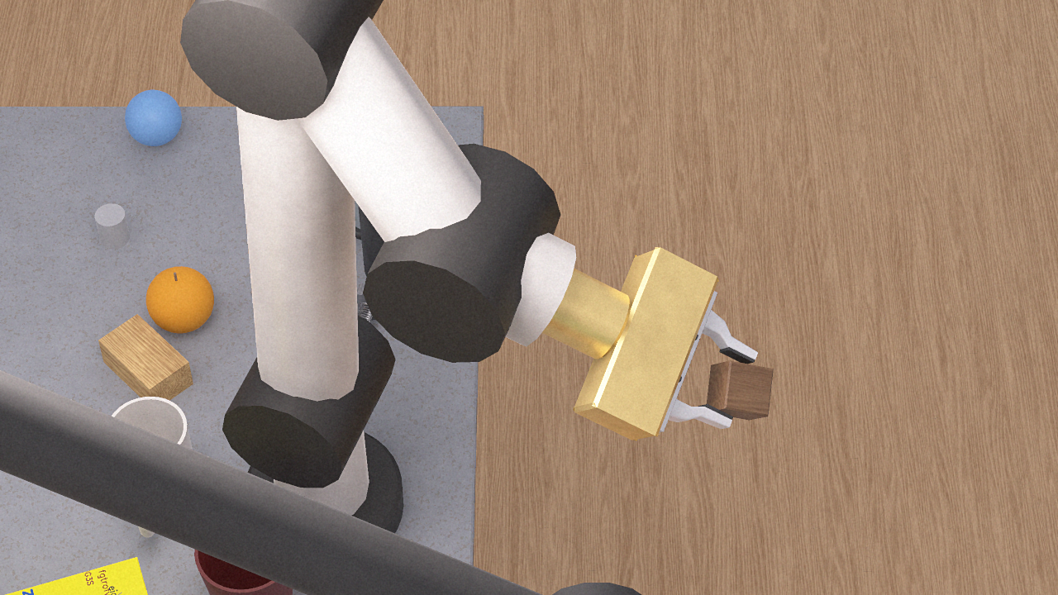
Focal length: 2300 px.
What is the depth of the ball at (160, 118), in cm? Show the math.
Actual span ~ 5.5 cm
Opposite edges: (125, 118), (181, 118)
Span in pixels = 181 - 125 = 56 px
Distance from the camera = focal length * actual span / span in pixels = 2300 * 5.5 / 56 = 225.9 cm
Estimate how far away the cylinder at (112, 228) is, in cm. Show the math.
Actual span ~ 4.3 cm
Opposite edges: (107, 204), (117, 248)
Span in pixels = sqrt((117 - 107)**2 + (248 - 204)**2) = 45 px
Distance from the camera = focal length * actual span / span in pixels = 2300 * 4.3 / 45 = 219.8 cm
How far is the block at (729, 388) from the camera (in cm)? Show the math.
Actual span ~ 4.7 cm
Opposite edges: (708, 386), (770, 393)
Span in pixels = sqrt((770 - 708)**2 + (393 - 386)**2) = 62 px
Distance from the camera = focal length * actual span / span in pixels = 2300 * 4.7 / 62 = 174.4 cm
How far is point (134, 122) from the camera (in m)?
2.30
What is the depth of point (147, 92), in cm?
230.6
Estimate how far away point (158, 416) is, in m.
2.02
